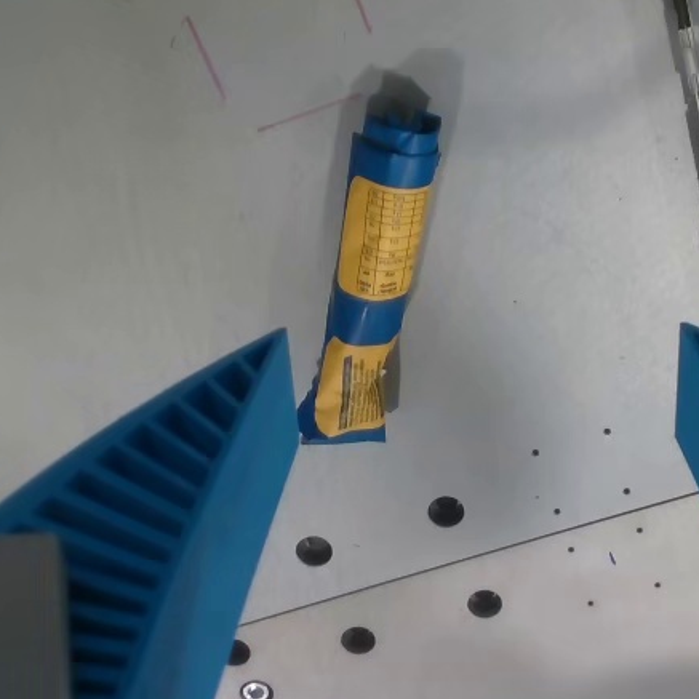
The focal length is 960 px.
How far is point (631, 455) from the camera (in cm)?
47.3
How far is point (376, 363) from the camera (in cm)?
41.2
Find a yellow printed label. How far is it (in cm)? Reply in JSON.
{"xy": [383, 229], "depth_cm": 38.2}
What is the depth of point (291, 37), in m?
0.384
